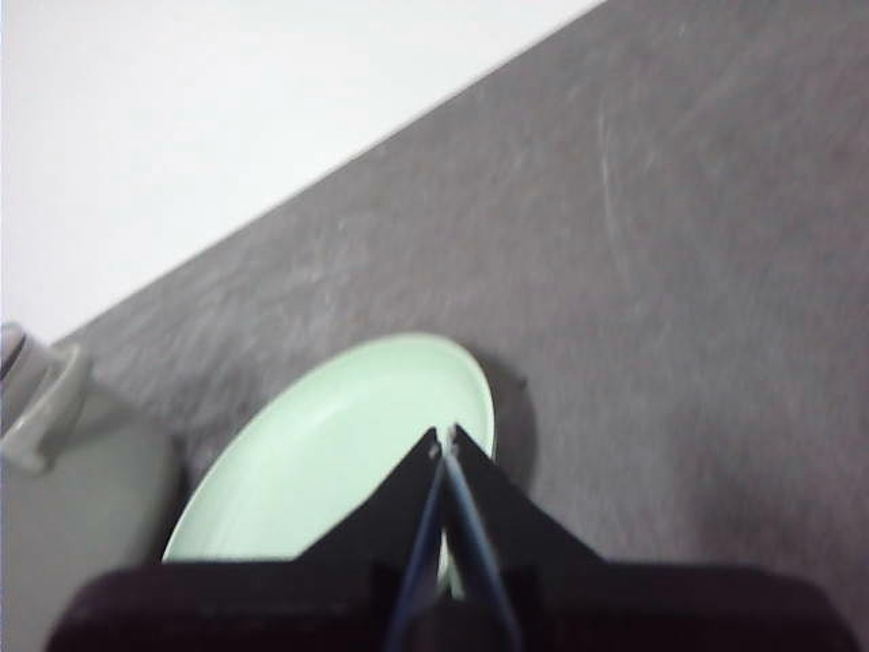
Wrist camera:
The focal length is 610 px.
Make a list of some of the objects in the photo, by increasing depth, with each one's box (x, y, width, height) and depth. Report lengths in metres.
1. gray pot: [0, 325, 181, 327], 0.327 m
2. light green plate: [164, 334, 330, 227], 0.357 m

